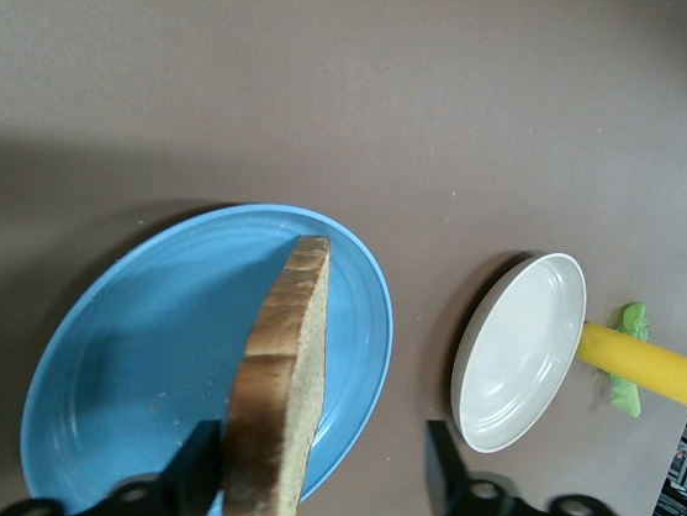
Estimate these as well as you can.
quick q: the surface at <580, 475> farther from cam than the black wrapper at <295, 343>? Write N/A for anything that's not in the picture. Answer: N/A
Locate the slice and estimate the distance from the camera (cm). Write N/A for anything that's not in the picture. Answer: <280, 396>, 14.1 centimeters
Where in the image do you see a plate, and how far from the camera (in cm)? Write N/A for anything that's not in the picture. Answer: <116, 364>, 22.5 centimeters
